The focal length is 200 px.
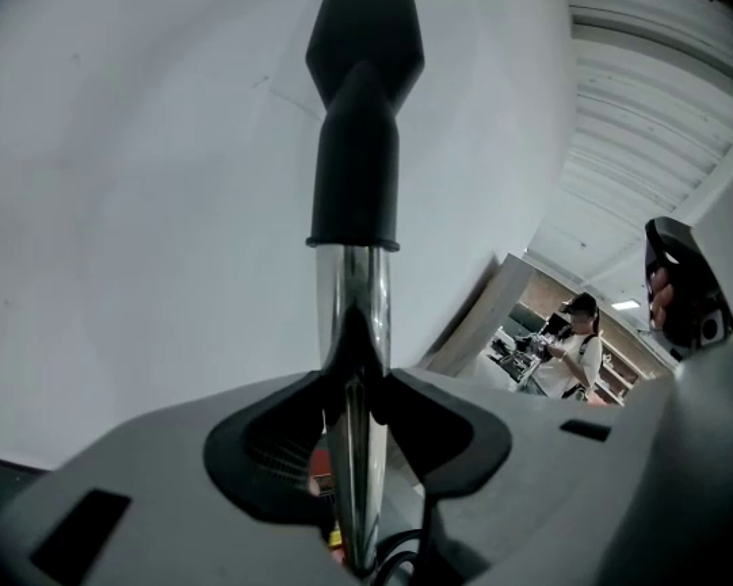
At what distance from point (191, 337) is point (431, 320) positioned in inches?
26.17

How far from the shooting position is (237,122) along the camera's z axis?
11.7cm

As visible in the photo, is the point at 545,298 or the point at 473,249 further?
the point at 545,298

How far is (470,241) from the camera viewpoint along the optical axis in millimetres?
547

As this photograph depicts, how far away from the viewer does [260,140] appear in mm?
138

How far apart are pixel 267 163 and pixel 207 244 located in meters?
0.096

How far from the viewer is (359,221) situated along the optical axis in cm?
8.5

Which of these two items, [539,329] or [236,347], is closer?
[236,347]

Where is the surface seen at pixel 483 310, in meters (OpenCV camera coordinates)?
(0.491, 0.080, 0.805)

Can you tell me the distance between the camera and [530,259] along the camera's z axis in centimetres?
511.3

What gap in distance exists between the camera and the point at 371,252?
88 millimetres

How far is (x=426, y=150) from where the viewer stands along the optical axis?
25.8cm

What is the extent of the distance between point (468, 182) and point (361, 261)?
1.381 feet

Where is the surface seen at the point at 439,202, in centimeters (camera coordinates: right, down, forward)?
(13.9, -16.8, 35.0)

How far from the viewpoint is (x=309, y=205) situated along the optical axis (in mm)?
205

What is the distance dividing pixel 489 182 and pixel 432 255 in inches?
10.10

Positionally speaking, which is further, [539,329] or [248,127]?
[539,329]

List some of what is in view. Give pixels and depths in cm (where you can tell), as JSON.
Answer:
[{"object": "wand", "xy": [355, 325], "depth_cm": 9.2}, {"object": "nozzle", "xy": [361, 95]}, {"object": "person", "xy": [581, 344]}]
